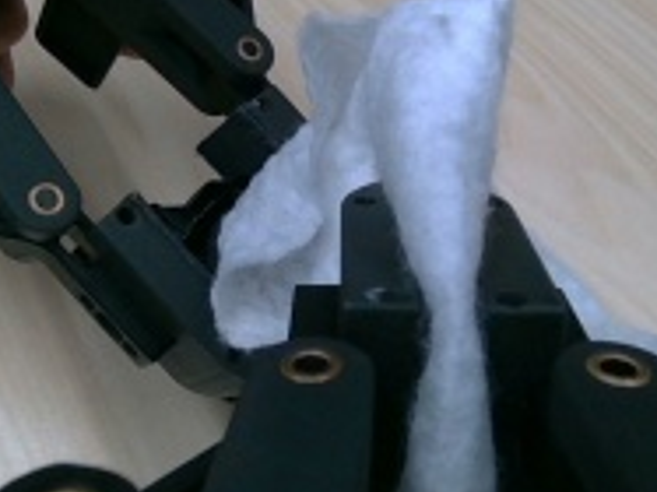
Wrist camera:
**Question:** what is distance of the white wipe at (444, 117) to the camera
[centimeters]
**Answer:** 8.9 cm

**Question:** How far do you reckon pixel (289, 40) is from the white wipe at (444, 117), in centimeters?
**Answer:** 17.3 cm

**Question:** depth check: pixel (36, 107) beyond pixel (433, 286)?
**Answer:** Yep

